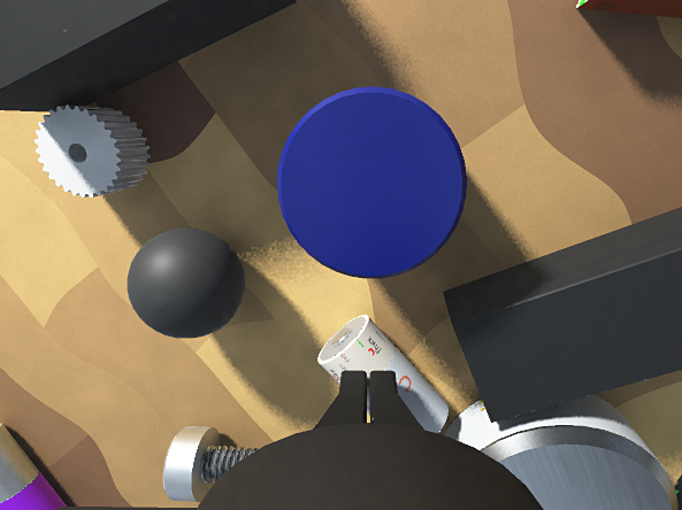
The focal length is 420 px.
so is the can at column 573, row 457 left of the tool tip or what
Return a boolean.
False
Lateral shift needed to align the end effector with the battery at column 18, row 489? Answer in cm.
Left: 16.6 cm.
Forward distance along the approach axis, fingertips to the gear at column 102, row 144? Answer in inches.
About 0.5 in.
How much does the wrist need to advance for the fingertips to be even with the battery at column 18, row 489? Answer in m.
About 0.024 m.
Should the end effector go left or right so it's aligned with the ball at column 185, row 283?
Left.
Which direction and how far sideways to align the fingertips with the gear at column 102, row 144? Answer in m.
Left: 0.089 m.
